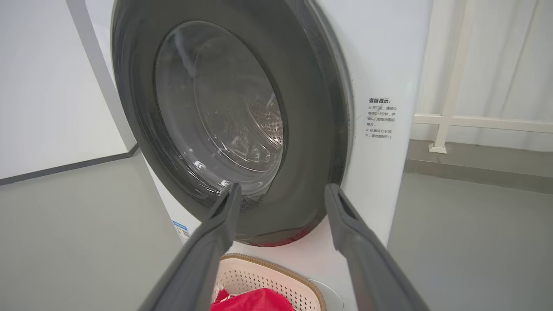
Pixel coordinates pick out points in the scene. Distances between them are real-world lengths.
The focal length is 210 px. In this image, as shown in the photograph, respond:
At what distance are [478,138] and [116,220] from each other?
1877 millimetres

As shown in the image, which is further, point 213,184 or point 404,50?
point 213,184

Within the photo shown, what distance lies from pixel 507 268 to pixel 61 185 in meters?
2.300

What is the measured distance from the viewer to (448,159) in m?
0.994

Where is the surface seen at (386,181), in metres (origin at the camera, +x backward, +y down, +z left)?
(-0.287, 0.010, -0.152)

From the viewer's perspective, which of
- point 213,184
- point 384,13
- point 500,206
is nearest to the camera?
point 384,13

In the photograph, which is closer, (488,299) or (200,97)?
(200,97)

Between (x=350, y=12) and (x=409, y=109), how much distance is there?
12.5 cm

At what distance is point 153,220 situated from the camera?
963mm

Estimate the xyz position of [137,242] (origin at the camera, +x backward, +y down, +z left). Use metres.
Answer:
(-0.843, 0.278, 0.557)

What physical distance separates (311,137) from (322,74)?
0.073m

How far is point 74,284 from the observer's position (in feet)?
2.278

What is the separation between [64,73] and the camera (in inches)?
46.29

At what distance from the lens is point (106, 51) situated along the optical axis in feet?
1.419

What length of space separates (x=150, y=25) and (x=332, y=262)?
528mm

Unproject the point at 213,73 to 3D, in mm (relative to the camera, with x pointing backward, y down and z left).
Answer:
(-361, -175, 106)

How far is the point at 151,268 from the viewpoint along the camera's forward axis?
72.6cm

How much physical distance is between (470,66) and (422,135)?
0.376m

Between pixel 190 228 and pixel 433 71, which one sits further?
pixel 433 71

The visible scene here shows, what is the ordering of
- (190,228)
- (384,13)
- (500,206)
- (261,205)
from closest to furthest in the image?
(384,13), (261,205), (190,228), (500,206)

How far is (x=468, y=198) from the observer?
859 mm

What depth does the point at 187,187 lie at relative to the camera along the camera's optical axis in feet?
1.614

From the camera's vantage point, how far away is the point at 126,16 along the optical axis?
1.067 feet
